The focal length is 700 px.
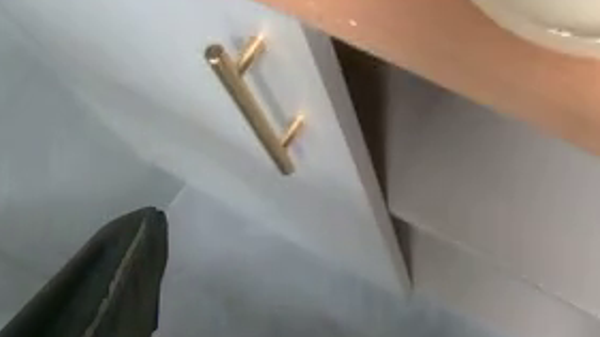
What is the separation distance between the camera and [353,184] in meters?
0.562

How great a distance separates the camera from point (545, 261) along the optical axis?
1.776ft

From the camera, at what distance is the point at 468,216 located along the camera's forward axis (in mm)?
570

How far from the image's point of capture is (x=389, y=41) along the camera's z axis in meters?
0.252

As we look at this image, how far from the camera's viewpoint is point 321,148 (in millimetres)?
521

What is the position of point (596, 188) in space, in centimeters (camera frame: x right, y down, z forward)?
(24.5, 1.6, 55.8)

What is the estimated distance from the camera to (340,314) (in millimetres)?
986

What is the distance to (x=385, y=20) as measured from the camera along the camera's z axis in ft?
0.840

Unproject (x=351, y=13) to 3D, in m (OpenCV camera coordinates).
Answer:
(0.019, -0.055, 0.260)

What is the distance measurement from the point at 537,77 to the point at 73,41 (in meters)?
0.506

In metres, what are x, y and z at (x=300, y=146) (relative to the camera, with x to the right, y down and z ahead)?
(0.001, -0.016, 0.544)

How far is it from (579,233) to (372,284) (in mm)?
475

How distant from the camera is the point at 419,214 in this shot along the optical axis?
0.586 m

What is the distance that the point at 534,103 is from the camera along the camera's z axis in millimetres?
230
